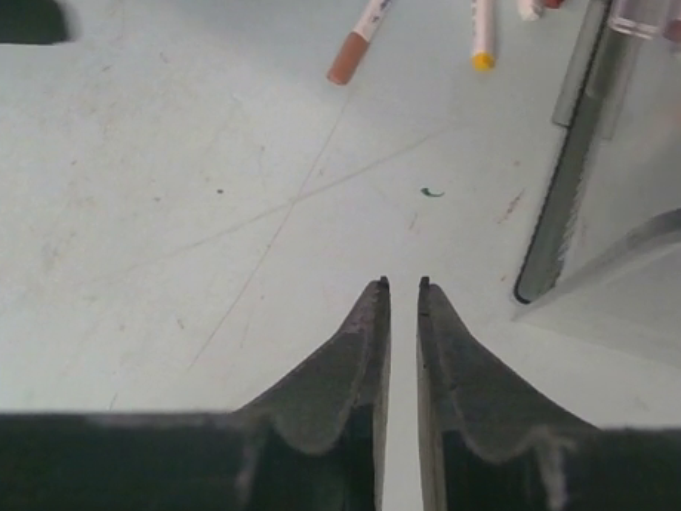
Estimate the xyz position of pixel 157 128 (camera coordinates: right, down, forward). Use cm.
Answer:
(-11.0, -7.8, 39.8)

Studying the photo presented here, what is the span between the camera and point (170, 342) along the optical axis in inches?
14.91

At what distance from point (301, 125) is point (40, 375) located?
20.9 cm

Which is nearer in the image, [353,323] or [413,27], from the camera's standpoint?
[353,323]

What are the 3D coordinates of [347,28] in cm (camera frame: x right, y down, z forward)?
(0.4, -13.7, 38.1)

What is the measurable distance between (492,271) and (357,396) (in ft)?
0.899

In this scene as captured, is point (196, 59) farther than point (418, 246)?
Yes

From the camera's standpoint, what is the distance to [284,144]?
0.380m

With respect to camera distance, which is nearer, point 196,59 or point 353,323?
point 353,323

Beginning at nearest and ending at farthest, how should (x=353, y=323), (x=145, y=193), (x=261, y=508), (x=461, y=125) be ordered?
(x=261, y=508) < (x=353, y=323) < (x=461, y=125) < (x=145, y=193)

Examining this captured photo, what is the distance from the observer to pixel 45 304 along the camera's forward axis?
15.64 inches

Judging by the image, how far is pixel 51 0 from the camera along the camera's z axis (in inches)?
8.86

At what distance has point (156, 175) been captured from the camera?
0.394 m

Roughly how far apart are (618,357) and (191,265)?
0.243 meters

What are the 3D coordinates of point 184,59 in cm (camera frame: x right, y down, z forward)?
(-9.6, -12.1, 40.1)

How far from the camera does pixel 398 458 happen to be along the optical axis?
345 millimetres

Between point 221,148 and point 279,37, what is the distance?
0.252ft

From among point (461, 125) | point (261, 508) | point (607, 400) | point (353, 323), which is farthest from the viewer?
point (461, 125)

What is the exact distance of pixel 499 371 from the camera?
0.092 m

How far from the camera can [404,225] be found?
1.179 feet

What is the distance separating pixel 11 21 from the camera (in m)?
0.231

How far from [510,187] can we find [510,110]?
1.79 inches

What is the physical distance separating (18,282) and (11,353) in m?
0.042
